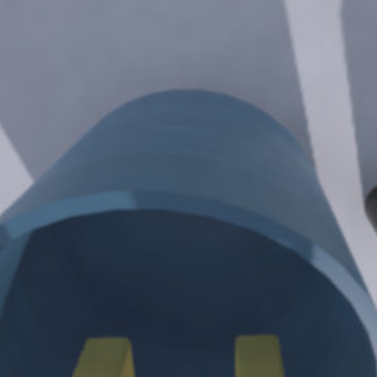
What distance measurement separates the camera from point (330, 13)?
0.128 m

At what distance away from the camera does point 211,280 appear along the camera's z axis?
163mm

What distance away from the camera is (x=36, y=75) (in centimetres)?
14.4

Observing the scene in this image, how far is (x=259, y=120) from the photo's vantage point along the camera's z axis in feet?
0.413

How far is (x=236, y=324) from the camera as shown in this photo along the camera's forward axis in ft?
0.536

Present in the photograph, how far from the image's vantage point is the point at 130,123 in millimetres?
109
